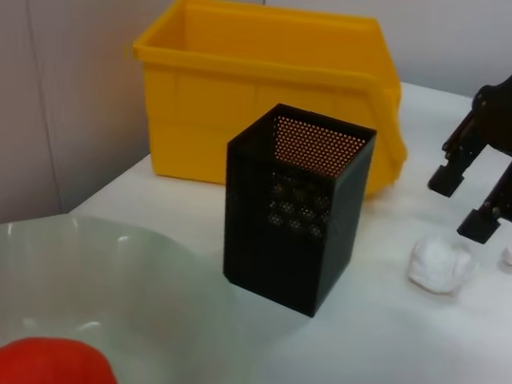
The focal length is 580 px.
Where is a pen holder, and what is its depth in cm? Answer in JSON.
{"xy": [317, 201], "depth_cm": 33.4}
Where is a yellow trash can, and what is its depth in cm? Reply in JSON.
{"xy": [222, 61], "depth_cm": 43.0}
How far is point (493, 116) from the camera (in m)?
0.370
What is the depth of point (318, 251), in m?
0.352
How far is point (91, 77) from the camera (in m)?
0.493
